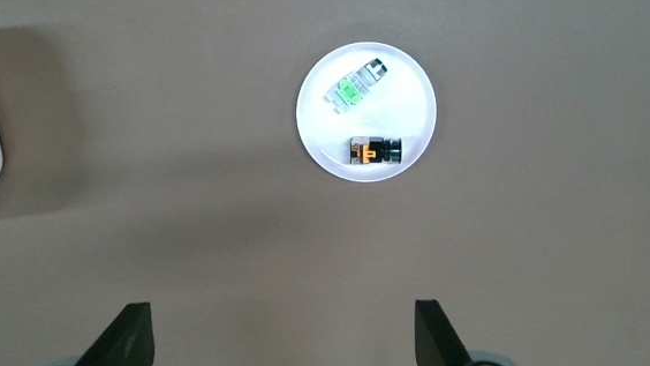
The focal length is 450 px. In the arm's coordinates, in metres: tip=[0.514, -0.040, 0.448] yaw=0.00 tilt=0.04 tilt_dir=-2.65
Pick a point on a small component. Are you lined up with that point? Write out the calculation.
Small component: at (368, 150)
Spot straight below the gripper: (313, 146)
Offset right in the picture ≈ 0.071 m
Offset up in the picture ≈ -0.002 m
Picture right, in the arm's axes = (cos(yaw), sin(yaw)) = (cos(0.00), sin(0.00)) = (1.000, 0.000)
Picture up, in the arm's axes = (-sin(yaw), cos(yaw)) = (0.000, 1.000)
Move = offset right × picture right + offset up × picture up = 0.071 × (1.000, 0.000) + (-0.002) × (0.000, 1.000) = (0.071, -0.002) m
Target = tip + move = (0.514, -0.040) + (0.071, -0.002) = (0.585, -0.042) m
Length of the move = √(0.071² + (-0.002)²) = 0.071 m
Lined up (within 0.02 m)? 0.071 ≥ 0.02, so no
